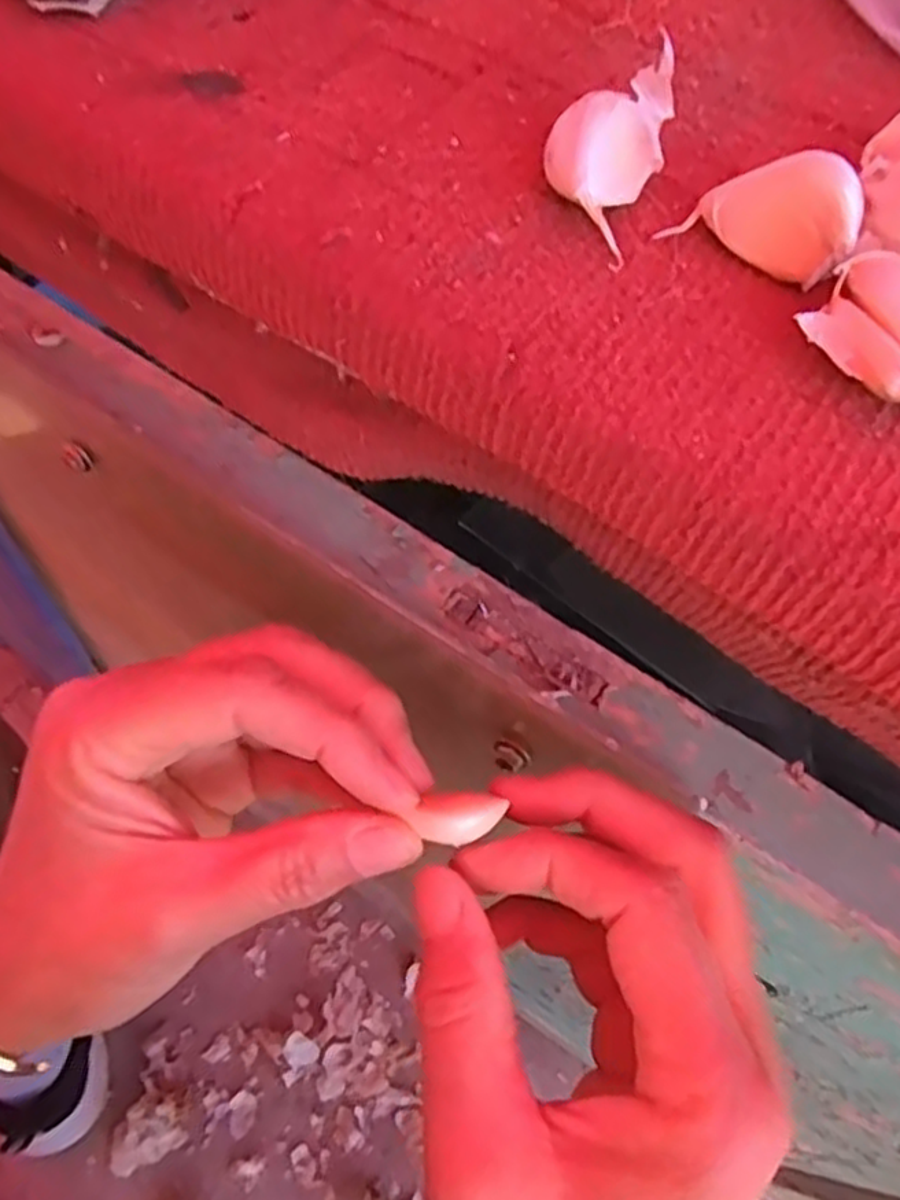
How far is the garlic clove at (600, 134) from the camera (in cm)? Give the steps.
Opposite edges: (664, 30), (617, 265)
Real size ~ 5.0 cm
Size in pixels = sqrt((664 - 617)**2 + (265 - 30)**2) = 240 px
Focal length ~ 850 px
Distance = focal length * real size / size in pixels = 850 * 5.0 / 240 = 17.7 cm
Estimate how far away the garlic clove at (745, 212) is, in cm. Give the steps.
Opposite edges: (654, 235), (860, 233)
Real size ~ 4.2 cm
Size in pixels = sqrt((860 - 654)**2 + (235 - 233)**2) = 206 px
Distance = focal length * real size / size in pixels = 850 * 4.2 / 206 = 17.3 cm
